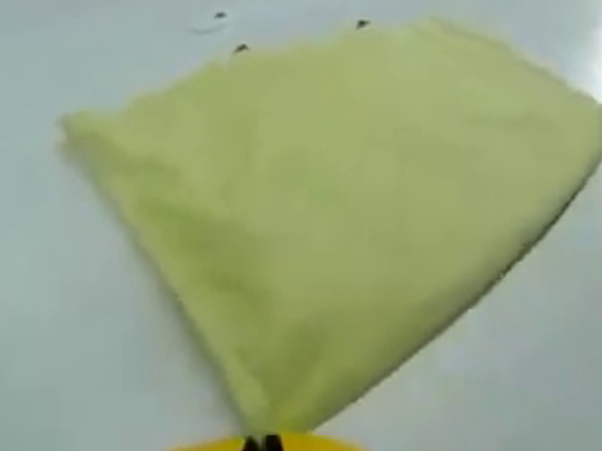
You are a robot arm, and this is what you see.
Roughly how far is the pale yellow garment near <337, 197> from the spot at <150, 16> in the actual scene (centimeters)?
28.8

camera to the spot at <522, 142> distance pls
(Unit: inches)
9.1

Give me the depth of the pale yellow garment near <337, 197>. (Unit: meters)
0.186

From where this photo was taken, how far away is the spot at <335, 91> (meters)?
0.249

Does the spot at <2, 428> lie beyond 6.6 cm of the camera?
Yes.

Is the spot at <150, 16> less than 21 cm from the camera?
No.

